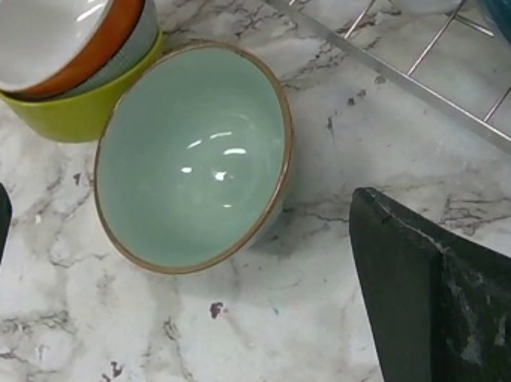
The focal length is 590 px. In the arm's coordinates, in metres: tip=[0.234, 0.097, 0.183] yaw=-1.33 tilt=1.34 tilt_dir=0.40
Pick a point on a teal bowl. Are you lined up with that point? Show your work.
Teal bowl: pixel (191, 173)
Going straight down, the gripper lands at: (393, 286)
Gap right in the image: about -0.108 m
Gap up in the image: about 0.077 m
Image right, in the arm's axes = (cos(yaw), sin(yaw)) = (cos(-1.33), sin(-1.33)) = (0.238, -0.971)
Image up, in the arm's axes = (-sin(yaw), cos(yaw)) = (0.971, 0.238)
Move = gap right * image right + gap up * image up = -0.108 * (0.238, -0.971) + 0.077 * (0.971, 0.238) = (0.049, 0.123) m
Goal = tip + move = (0.234, 0.097) + (0.049, 0.123) = (0.283, 0.220) m
Distance to move = sqrt(0.049^2 + 0.123^2) = 0.132 m
Lined up (within 0.02 m)? 0.132 >= 0.02, so no
